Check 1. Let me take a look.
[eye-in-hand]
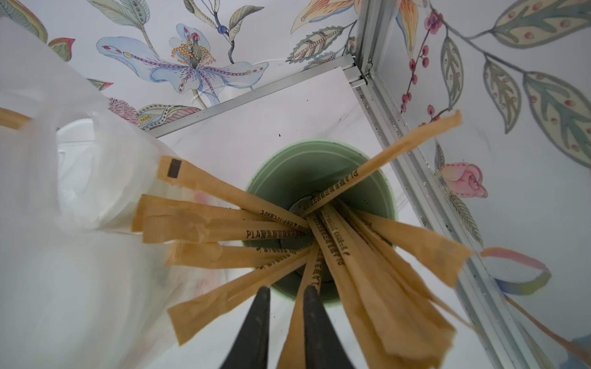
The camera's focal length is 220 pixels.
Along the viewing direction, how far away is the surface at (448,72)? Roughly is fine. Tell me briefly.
Depth: 257 mm.

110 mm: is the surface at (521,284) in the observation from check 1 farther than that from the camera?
Yes.

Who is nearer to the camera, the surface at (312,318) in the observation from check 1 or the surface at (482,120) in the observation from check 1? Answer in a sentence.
It's the surface at (312,318) in the observation from check 1.

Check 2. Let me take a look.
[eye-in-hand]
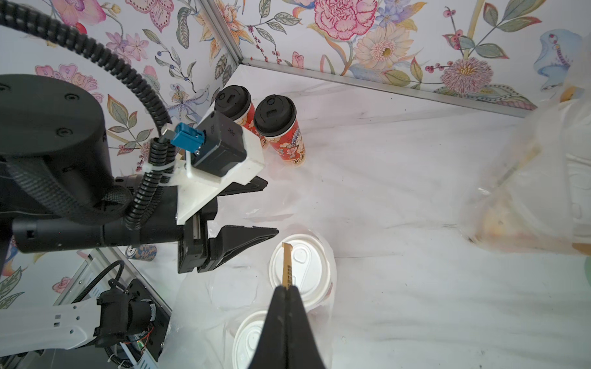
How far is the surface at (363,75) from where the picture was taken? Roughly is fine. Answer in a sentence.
I'd estimate 632 mm.

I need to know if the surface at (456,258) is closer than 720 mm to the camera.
Yes.

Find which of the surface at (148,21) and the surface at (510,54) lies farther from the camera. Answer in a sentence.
It would be the surface at (148,21).

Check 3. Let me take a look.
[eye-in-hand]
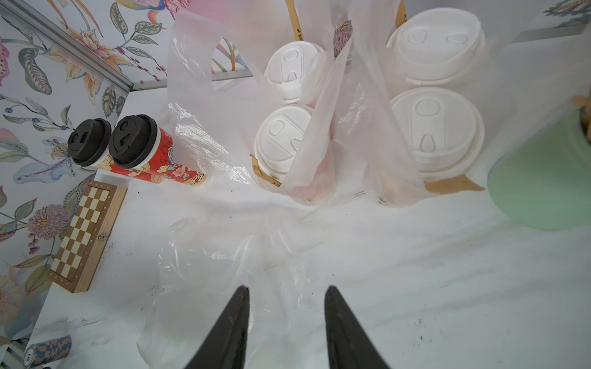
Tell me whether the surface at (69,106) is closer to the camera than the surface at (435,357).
No.

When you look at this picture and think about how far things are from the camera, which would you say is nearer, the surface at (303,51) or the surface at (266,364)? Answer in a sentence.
That would be the surface at (303,51).

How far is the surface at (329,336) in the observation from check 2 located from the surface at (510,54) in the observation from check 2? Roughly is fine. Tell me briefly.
~610 mm

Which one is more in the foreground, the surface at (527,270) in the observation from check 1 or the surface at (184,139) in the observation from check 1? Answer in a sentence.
Pretty sure it's the surface at (527,270) in the observation from check 1.

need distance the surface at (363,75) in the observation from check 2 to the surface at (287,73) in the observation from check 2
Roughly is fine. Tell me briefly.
roughly 248 mm

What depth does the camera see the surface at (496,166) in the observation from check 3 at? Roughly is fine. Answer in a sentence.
Its depth is about 323 mm.

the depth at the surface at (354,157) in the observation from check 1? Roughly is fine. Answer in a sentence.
The surface at (354,157) in the observation from check 1 sits about 163 mm away.

